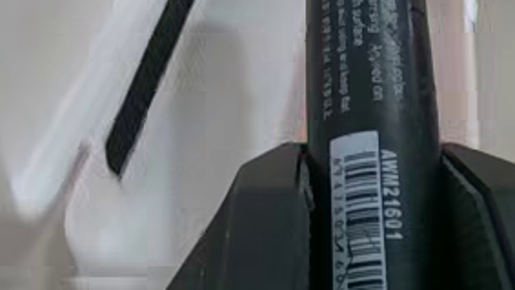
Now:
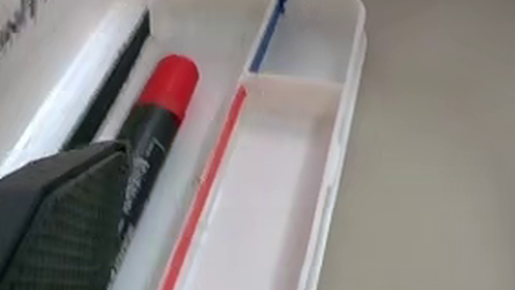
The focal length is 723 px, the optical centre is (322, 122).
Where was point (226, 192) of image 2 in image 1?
hidden
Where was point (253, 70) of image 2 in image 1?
out of view
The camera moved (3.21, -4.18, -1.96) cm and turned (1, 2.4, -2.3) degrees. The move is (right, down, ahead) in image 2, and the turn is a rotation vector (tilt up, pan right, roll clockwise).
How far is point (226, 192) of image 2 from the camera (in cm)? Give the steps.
In image 1: hidden, so can't triangulate
Depth by eye ≈ 23.0 cm
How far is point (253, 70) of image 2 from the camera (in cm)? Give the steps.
In image 1: out of view, so can't triangulate
Depth by eye ≈ 26.5 cm
